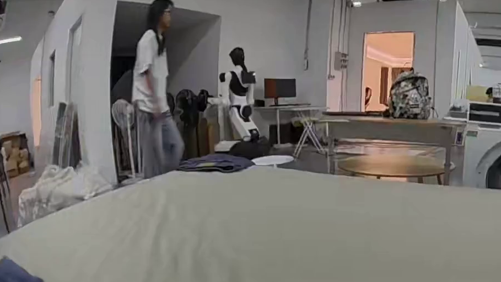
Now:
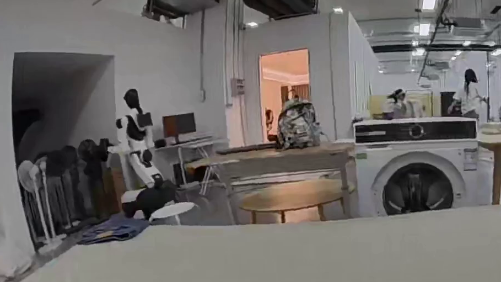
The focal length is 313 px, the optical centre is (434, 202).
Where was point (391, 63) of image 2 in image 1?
[491, 58]
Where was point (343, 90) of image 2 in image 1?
[444, 76]
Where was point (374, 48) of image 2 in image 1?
[478, 41]
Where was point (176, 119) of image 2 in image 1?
[277, 83]
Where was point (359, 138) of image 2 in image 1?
[472, 116]
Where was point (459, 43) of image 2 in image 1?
out of view
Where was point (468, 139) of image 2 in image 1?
out of view
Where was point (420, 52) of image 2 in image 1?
out of view
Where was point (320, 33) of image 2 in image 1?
[427, 18]
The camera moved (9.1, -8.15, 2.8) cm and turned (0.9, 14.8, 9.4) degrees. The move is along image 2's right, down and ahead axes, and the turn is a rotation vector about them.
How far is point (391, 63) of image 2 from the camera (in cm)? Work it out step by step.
Match in image 1: (491, 58)
Lens distortion: too large to triangulate
Depth by eye ~ 802.8 cm
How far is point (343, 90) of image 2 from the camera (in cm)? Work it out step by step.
Match in image 1: (444, 76)
Lens distortion: too large to triangulate
Depth by eye ~ 591.1 cm
